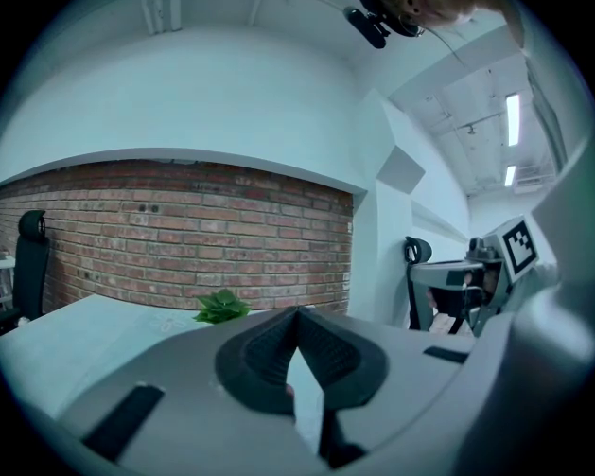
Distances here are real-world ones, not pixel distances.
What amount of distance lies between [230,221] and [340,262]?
2.059ft

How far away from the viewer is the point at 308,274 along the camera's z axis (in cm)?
73.2

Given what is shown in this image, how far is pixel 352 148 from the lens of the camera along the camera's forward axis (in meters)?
0.72

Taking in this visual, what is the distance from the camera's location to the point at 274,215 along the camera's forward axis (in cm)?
67.5

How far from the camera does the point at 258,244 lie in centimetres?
64.0

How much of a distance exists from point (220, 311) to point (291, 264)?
41.7 cm

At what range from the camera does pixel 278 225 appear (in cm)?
68.0

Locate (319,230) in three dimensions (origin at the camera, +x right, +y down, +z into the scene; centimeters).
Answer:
(11.8, -4.1, 76.6)

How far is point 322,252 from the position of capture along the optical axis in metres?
0.77

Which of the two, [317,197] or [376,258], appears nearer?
[376,258]

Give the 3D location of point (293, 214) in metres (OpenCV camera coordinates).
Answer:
(-0.019, -0.120, 0.712)

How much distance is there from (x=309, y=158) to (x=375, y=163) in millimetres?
396

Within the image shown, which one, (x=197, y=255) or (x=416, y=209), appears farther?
(x=416, y=209)

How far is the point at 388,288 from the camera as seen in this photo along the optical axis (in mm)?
700

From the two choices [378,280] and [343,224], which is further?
[343,224]

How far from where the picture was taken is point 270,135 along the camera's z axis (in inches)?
21.03

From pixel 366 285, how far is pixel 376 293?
7.1cm

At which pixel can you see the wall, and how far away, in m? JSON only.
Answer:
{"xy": [185, 233], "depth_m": 0.517}
